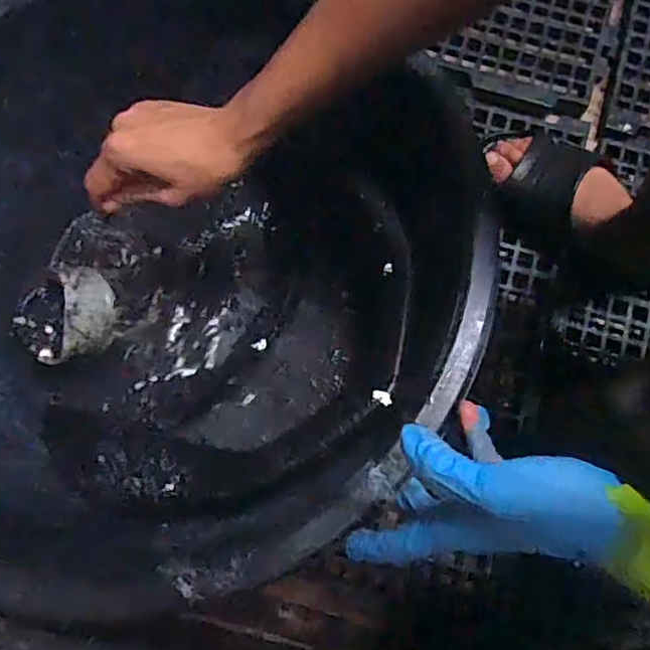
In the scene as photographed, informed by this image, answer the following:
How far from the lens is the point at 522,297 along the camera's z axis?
2.298ft

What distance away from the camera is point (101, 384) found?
2.159 ft

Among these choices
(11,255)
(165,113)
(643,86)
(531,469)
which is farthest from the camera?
(643,86)

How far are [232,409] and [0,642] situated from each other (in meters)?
0.274

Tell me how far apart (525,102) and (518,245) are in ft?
0.649

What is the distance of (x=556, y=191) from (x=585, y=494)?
18.58 inches

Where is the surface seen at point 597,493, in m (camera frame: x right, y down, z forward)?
(0.134, 0.082, 0.275)

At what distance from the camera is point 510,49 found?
0.754 metres

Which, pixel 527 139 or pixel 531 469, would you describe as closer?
pixel 531 469

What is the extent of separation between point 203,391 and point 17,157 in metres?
0.295

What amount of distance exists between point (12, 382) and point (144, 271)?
176 millimetres

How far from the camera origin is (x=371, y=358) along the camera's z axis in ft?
2.127

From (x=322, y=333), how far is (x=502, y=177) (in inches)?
10.81

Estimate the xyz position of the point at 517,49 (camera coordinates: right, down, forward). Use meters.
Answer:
(0.257, -0.359, 0.754)

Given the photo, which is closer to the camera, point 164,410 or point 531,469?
point 531,469

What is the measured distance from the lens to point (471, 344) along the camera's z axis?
422 mm

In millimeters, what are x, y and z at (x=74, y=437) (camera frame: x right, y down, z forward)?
(-244, 113, 629)

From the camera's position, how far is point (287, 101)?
0.405 metres

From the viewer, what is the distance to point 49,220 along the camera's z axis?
66.7 centimetres

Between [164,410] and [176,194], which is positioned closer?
[176,194]

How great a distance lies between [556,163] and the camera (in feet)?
2.121

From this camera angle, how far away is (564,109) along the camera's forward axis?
74.2cm

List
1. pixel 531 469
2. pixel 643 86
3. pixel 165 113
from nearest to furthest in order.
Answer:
pixel 531 469 → pixel 165 113 → pixel 643 86
